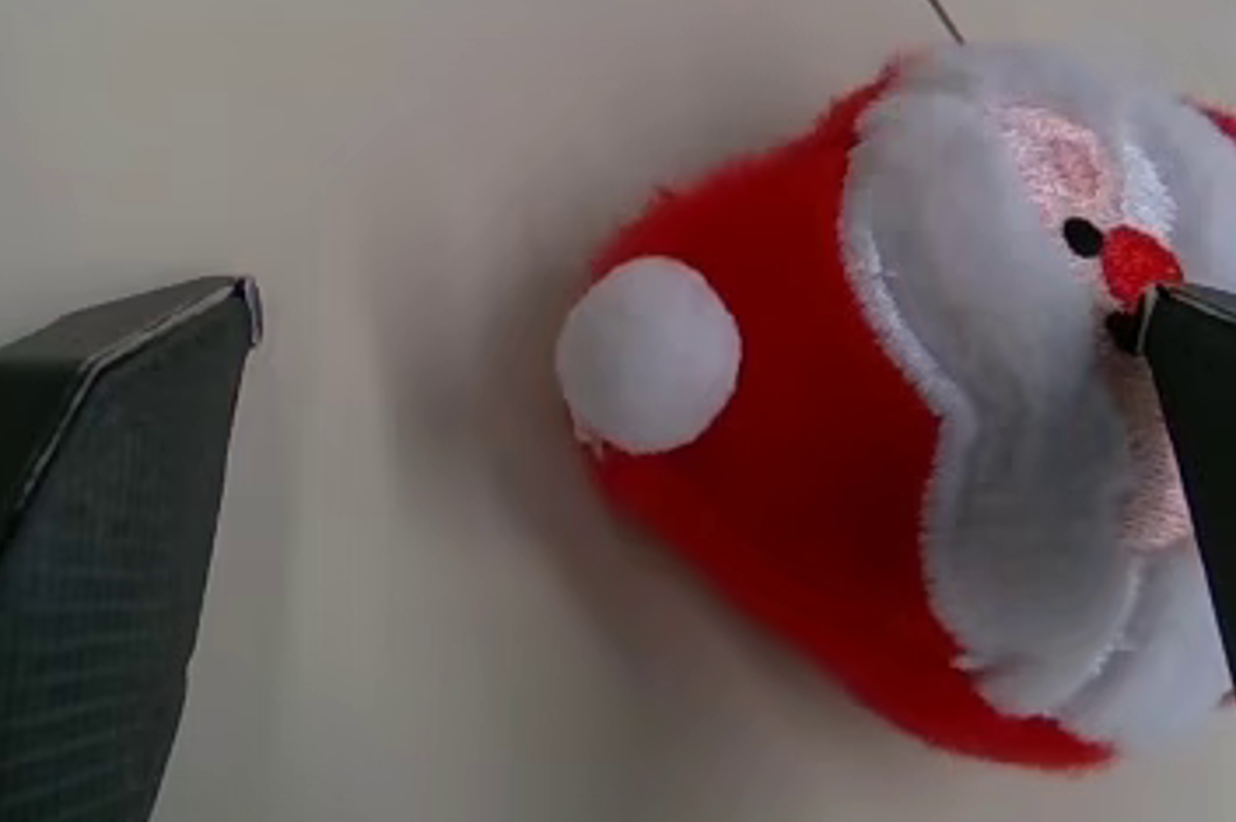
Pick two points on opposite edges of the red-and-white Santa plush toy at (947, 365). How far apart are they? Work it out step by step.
True size: about 6.1 cm
Endpoints: (837, 683), (1056, 51)
Apparent size = sqrt((1056 - 837)^2 + (683 - 51)^2) = 669 px
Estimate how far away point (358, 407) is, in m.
0.124
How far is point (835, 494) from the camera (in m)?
0.115
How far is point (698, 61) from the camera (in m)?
0.171
